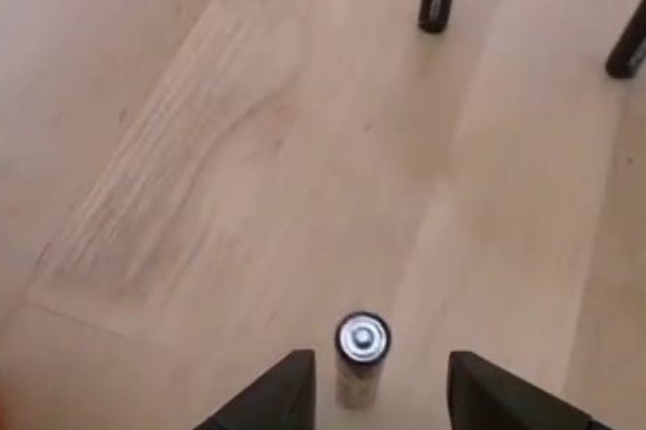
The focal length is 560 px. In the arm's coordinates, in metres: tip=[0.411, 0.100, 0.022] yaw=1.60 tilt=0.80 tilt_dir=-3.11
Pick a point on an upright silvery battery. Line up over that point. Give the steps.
Upright silvery battery: pixel (361, 360)
Spot straight below the gripper: (390, 379)
Error right in the image ≈ -0.006 m
Error up in the image ≈ -0.001 m
Image right, in the arm's axes = (cos(yaw), sin(yaw)) = (cos(1.60), sin(1.60)) = (-0.029, 1.000)
Image up, in the arm's axes = (-sin(yaw), cos(yaw)) = (-1.000, -0.029)
Move = error right × image right + error up × image up = -0.006 × (-0.029, 1.000) + (-0.001) × (-1.000, -0.029) = (0.001, -0.006) m
Target = tip + move = (0.411, 0.100) + (0.001, -0.006) = (0.412, 0.094) m
Length of the move = √(0.001² + (-0.006)²) = 0.006 m
Lined up before moving (within 0.02 m)? 0.006 < 0.02, so yes
